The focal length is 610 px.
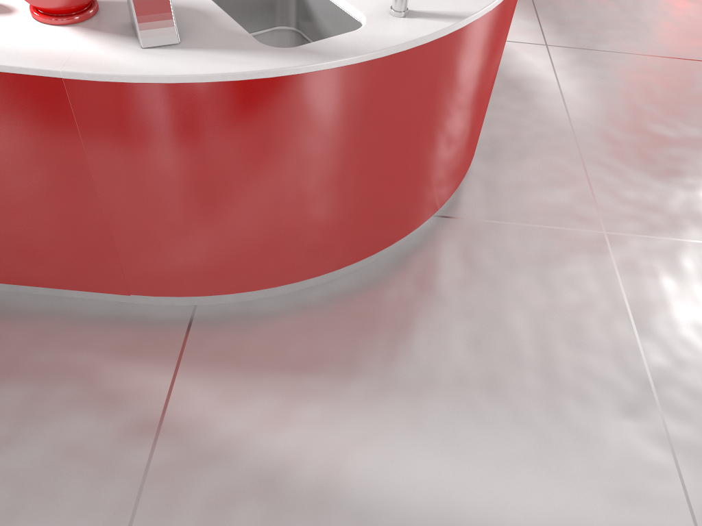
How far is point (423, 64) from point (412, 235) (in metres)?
0.82

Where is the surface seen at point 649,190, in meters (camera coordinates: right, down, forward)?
(1.29, -0.31, 2.62)

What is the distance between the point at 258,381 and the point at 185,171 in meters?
0.68

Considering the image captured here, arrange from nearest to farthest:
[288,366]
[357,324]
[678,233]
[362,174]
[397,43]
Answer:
[397,43]
[362,174]
[288,366]
[357,324]
[678,233]

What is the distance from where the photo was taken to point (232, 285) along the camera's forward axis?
1.92 m

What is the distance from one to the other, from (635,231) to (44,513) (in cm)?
224

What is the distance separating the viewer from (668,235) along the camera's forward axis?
7.98 ft

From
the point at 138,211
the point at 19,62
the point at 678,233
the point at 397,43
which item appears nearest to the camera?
the point at 19,62

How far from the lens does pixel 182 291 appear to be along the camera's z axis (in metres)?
1.91

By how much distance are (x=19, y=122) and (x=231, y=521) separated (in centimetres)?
112

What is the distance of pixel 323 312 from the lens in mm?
2046

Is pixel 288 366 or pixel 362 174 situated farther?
pixel 288 366

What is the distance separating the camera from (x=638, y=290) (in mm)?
2219

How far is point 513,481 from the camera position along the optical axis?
5.57ft

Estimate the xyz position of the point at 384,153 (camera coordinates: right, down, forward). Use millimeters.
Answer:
(97, -321, 1774)

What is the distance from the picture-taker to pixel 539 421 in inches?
72.1

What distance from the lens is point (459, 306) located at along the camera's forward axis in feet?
6.91

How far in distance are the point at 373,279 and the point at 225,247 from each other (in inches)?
23.3

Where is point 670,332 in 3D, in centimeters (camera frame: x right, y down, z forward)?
(110, 24, 210)

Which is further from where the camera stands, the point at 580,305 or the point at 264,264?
the point at 580,305

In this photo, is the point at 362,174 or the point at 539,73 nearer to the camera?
the point at 362,174

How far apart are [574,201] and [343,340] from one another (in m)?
1.22

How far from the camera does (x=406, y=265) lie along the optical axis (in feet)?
7.28
